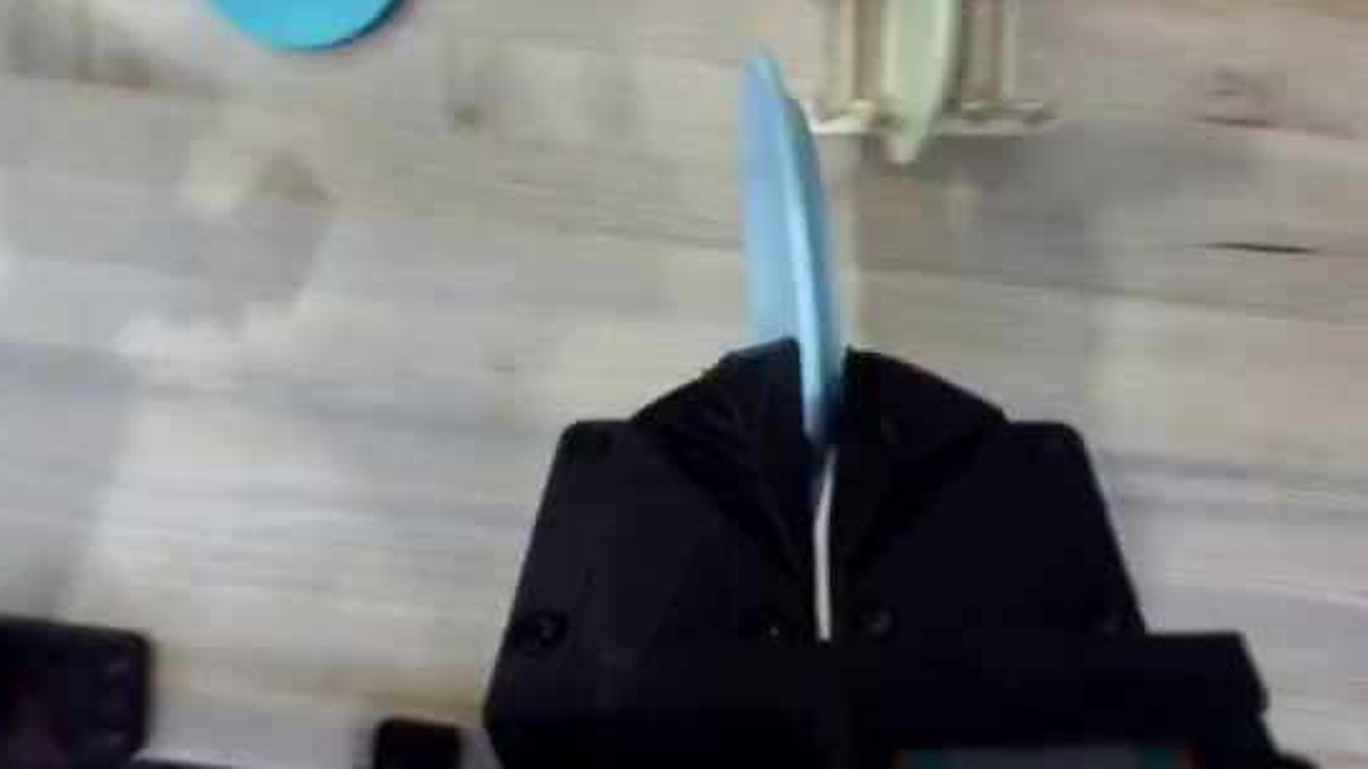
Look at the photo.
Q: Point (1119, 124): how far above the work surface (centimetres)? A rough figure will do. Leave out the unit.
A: 0
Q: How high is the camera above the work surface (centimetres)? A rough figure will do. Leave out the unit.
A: 47
